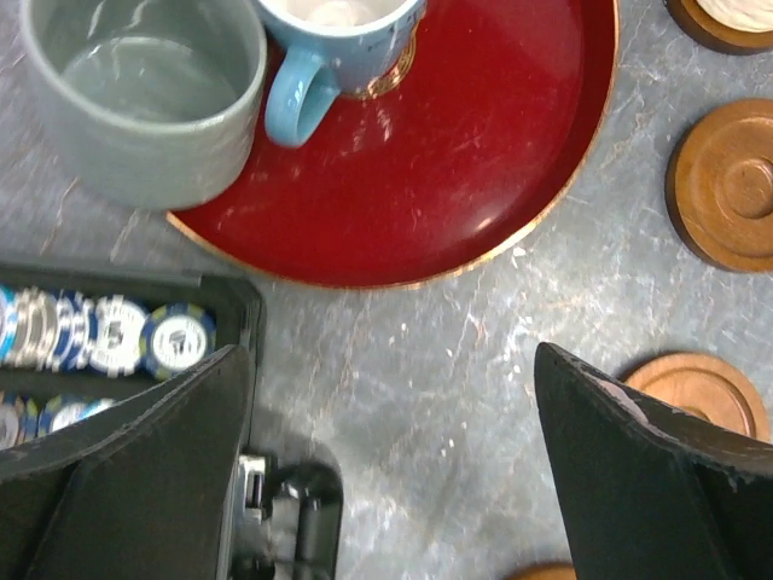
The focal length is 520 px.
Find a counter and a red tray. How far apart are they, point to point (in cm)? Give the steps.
Counter: pixel (445, 302), depth ≈ 32.0 cm
Red tray: pixel (455, 157), depth ≈ 31.8 cm
Gap in the image plane ≈ 8.8 cm
Depth gap = 32.0 − 31.8 = 0.2 cm
Total distance = √(gap in the image plane² + depth gap²) = √(8.8² + 0.2²) = 8.8 cm
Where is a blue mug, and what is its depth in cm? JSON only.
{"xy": [341, 36], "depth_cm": 21.0}
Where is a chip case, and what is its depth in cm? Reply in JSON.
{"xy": [57, 332], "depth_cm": 25.7}
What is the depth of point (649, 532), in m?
0.082
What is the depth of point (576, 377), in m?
0.114
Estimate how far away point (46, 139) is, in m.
0.302
